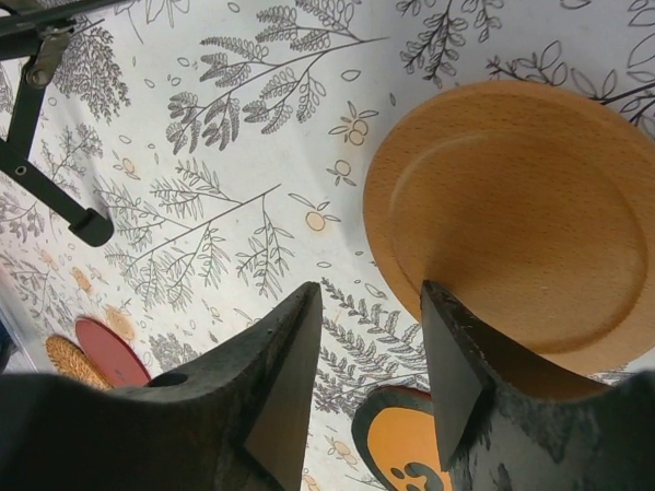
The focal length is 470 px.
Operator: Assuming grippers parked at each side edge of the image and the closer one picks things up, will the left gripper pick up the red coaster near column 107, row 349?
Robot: yes
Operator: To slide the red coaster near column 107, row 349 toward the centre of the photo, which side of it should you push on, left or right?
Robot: left
